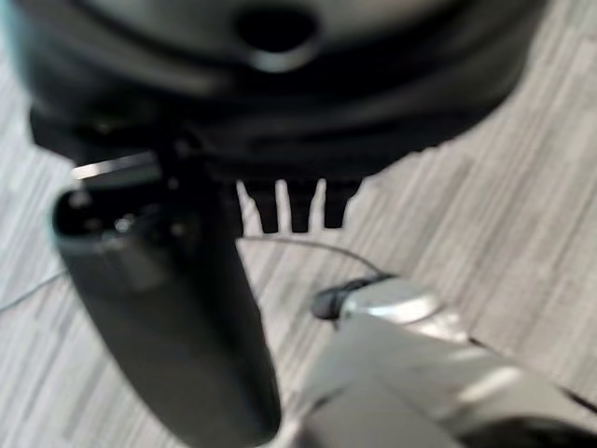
From this vantage point, how far off is point (473, 251)?
a) 93.3 cm b) 60.0 cm c) 38.6 cm d) 24.9 cm
b)
Relative to the camera, is point (561, 332) farther off than point (475, 354)?
a) Yes b) No
a)
Find the distance between point (488, 311) and the camera.
a) 60.2 cm b) 27.6 cm
a)
